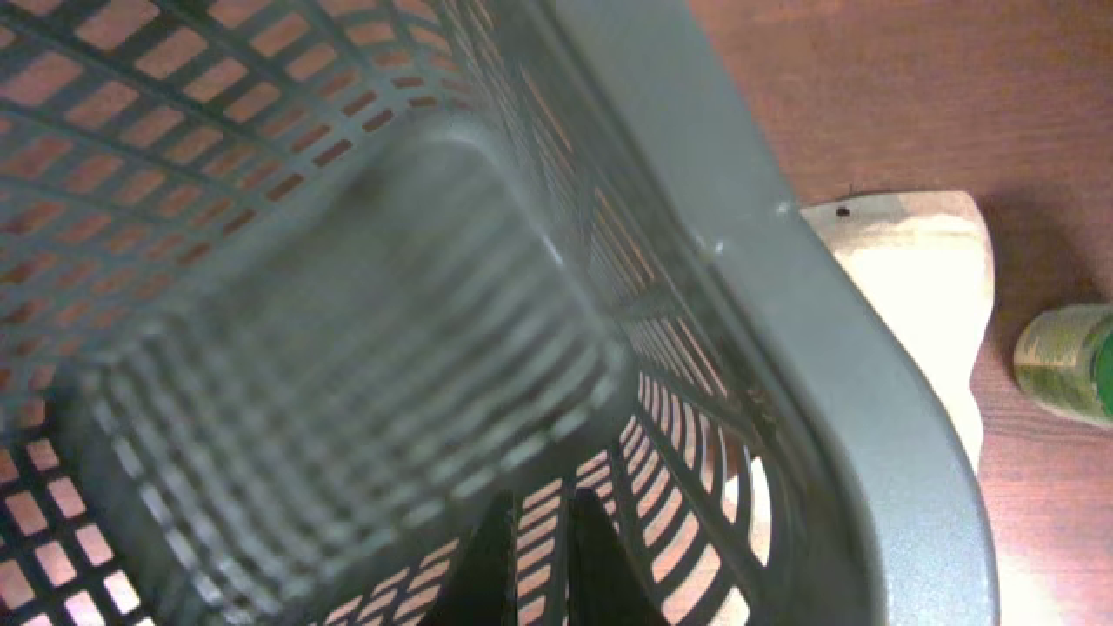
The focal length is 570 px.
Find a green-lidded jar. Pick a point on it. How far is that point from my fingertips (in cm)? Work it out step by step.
Where the fingertips would meet: pixel (550, 518), depth ≈ 9.5 cm
Green-lidded jar: pixel (1065, 346), depth ≈ 29.6 cm
Forward = object depth - fingertip depth = 29.6 - 9.5 = 20.1 cm
Right of the fingertips ≈ 27.3 cm
Down from the fingertips ≈ -1.6 cm
Distance = √(forward² + right² + down²) = √(20.1² + 27.3² + (-1.6)²) = 33.9 cm
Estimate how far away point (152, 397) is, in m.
0.380
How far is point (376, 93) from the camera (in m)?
0.321
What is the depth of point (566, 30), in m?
0.090
